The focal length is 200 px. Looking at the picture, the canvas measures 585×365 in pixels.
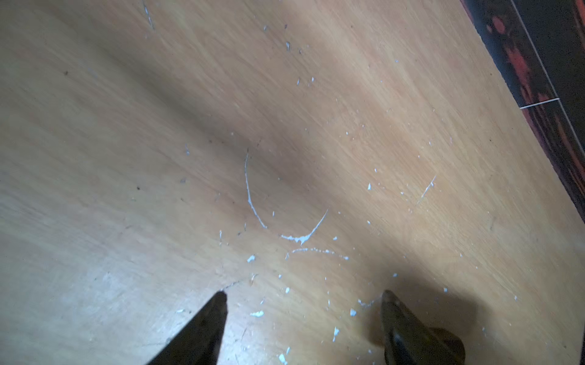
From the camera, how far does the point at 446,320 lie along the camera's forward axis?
11.30 inches

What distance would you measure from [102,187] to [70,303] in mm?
73

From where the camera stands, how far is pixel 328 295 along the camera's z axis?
21.2 centimetres

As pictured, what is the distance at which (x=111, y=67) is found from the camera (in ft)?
0.488

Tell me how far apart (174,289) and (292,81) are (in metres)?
0.202

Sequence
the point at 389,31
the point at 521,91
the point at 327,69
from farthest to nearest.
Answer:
the point at 521,91 > the point at 389,31 > the point at 327,69

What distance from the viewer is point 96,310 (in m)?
0.139

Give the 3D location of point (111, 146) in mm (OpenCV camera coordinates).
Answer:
(-135, -26, 146)

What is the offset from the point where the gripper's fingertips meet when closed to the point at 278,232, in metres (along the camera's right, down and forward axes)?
(-0.020, -0.008, 0.099)

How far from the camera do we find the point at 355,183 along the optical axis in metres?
0.233

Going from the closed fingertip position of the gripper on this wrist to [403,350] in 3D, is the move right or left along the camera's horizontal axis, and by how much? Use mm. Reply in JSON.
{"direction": "right", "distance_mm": 42}

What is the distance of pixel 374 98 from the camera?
0.253 metres

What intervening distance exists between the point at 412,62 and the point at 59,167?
0.380 m

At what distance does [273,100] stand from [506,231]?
0.457 meters

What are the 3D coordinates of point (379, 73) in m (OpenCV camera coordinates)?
(0.101, -0.133, 0.259)

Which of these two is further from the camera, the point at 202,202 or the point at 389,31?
the point at 389,31

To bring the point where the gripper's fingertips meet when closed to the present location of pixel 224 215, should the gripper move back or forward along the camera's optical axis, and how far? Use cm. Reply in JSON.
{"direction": "forward", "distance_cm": 8.0}

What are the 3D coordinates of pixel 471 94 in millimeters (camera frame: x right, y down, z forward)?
(289, -143, 344)

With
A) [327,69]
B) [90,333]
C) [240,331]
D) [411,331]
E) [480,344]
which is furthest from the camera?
[480,344]

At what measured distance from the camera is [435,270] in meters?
0.283

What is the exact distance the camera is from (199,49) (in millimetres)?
173

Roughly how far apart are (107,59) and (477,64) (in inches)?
20.00

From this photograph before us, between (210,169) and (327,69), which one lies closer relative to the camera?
(210,169)

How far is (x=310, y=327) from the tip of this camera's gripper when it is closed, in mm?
135

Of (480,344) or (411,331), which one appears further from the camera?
(480,344)

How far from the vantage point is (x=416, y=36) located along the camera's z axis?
29.3 cm

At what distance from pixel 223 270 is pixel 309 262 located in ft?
0.264
